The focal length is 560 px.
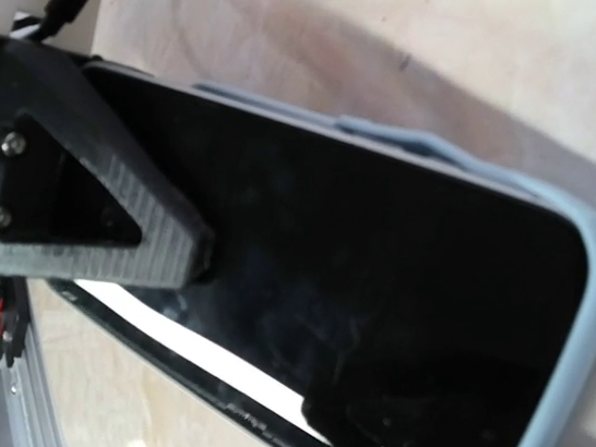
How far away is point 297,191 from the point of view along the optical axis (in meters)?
0.114

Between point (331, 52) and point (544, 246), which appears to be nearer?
point (544, 246)

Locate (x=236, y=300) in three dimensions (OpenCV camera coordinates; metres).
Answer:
(-0.014, 0.017, 0.123)

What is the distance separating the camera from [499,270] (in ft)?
0.303

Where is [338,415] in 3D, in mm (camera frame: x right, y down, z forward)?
(8, 39, 110)

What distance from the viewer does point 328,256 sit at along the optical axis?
0.363ft

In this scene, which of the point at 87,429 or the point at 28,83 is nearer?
the point at 28,83

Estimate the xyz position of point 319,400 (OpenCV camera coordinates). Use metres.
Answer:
(0.004, 0.037, 0.112)

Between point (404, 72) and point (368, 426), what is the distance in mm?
85

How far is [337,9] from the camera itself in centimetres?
16.2

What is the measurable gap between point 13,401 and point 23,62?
0.432m

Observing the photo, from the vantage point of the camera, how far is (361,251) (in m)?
0.106

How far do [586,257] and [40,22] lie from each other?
0.550 ft

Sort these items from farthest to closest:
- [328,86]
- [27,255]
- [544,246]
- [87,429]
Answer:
[87,429], [328,86], [27,255], [544,246]

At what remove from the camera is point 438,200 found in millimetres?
98

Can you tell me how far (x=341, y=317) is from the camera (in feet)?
0.358

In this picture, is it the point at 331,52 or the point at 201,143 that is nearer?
the point at 201,143

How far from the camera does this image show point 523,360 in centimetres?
9.0

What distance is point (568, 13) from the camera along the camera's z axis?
0.101 m

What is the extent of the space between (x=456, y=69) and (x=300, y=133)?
1.63 inches

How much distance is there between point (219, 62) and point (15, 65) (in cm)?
9.9

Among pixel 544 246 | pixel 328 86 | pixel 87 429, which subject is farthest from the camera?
pixel 87 429
